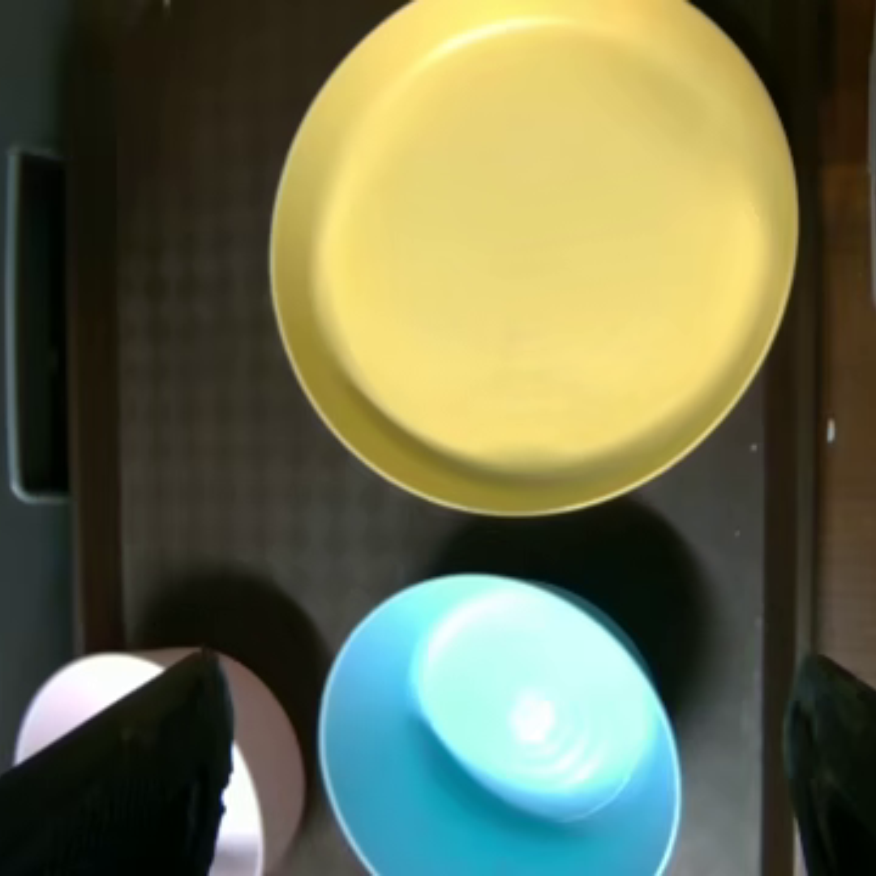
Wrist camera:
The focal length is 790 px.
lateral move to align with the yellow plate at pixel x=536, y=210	12 millimetres to the right
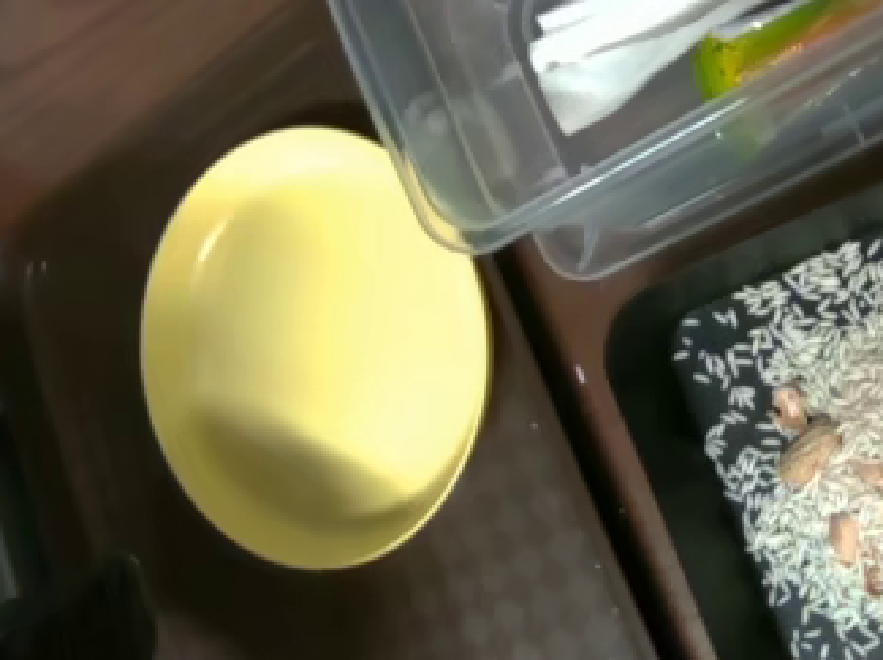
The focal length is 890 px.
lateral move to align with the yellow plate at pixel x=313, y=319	116 millimetres to the left
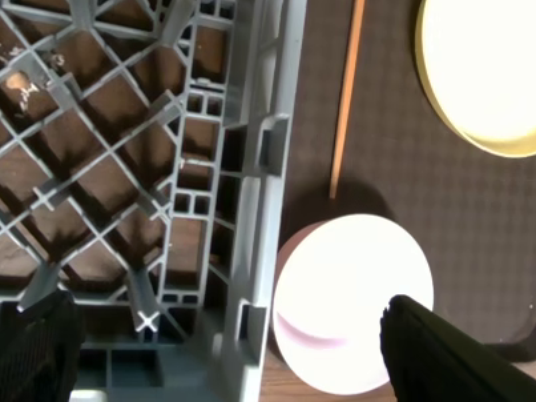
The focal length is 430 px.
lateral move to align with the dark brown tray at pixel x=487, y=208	220 millimetres to the right
